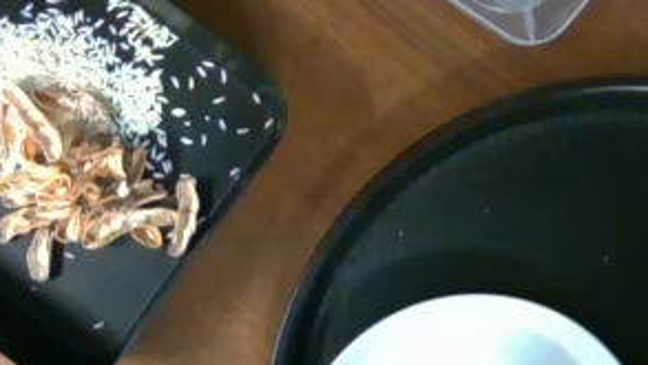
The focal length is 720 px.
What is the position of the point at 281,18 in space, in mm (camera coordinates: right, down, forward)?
(-22, -85, 387)

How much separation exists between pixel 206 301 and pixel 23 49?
0.537ft

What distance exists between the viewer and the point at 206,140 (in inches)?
15.15

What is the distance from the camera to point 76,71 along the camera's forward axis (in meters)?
0.384

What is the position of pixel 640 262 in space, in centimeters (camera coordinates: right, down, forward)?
(16.9, 4.3, 37.7)

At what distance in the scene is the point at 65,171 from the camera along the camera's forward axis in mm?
374

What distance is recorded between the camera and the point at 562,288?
37.8 cm

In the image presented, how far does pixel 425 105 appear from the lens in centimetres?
38.4

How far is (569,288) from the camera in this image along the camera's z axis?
378 millimetres

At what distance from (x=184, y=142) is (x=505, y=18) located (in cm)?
18.0

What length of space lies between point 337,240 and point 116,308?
12.6 centimetres

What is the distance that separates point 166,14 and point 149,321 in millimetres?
163

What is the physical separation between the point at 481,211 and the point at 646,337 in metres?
0.113

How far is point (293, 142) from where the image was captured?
1.266 feet

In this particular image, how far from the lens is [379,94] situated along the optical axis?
0.385 m

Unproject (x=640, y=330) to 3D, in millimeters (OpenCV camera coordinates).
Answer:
(170, 80, 376)

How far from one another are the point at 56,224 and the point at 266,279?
11.4cm

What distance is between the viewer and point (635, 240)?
37.7 centimetres
